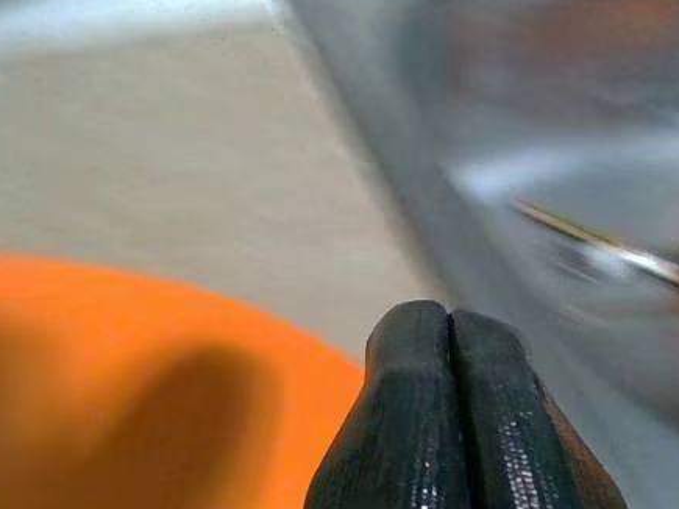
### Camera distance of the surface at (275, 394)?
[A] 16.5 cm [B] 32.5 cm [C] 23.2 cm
[A]

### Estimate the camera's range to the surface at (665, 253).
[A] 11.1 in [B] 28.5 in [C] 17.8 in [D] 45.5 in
[C]

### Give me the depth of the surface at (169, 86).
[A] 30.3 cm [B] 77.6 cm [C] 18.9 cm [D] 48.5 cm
[A]

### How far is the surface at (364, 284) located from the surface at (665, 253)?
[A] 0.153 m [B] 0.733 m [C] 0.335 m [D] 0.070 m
[C]

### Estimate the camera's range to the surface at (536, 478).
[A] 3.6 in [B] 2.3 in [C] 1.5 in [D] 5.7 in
[B]

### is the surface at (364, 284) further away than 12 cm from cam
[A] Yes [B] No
[A]

